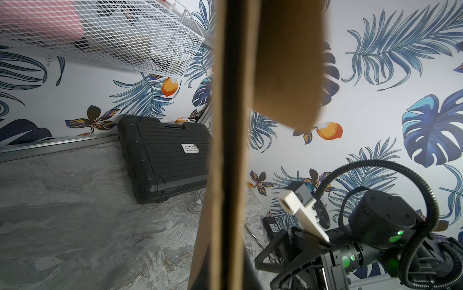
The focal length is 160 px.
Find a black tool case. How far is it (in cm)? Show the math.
Location: (164, 150)
Opposite edges: (158, 202), (165, 123)
Size in the image = √((165 - 158)² + (202 - 123)²) = 79 px
Real size ≈ 27.0 cm
Distance from the camera = focal length × real size / size in the image = 160 × 27.0 / 79 = 54.7 cm
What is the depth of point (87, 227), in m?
0.345
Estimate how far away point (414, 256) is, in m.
0.222
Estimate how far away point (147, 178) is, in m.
0.423
